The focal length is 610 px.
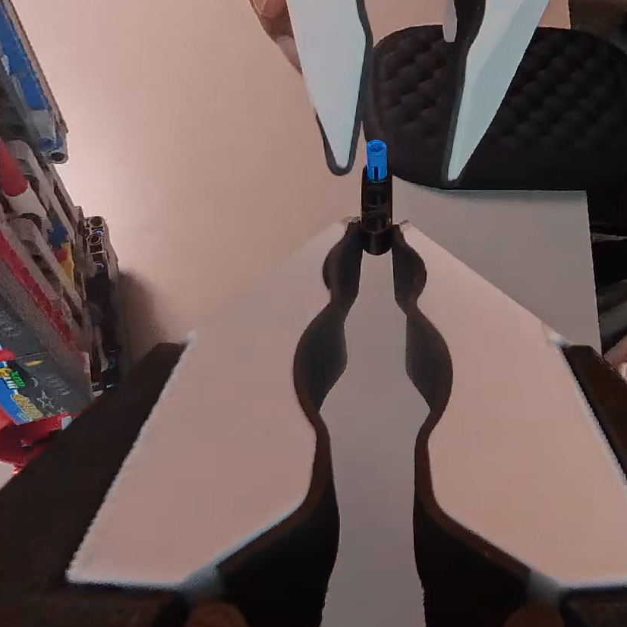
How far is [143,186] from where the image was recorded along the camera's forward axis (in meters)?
0.36

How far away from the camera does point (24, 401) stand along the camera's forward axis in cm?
19.9

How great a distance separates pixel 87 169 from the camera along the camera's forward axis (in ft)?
1.20

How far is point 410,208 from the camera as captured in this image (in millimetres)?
349

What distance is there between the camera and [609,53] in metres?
0.38

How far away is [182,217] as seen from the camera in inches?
13.81

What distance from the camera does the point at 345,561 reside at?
268mm

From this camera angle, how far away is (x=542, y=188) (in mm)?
348

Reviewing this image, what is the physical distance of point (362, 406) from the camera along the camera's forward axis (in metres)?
0.30

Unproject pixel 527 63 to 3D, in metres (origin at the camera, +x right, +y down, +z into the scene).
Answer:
(0.139, -0.160, 0.371)

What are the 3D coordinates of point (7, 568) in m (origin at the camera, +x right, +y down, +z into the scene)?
(-0.031, 0.027, 0.070)

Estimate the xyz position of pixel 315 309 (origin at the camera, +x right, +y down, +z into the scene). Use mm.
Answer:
(1, -1, 105)
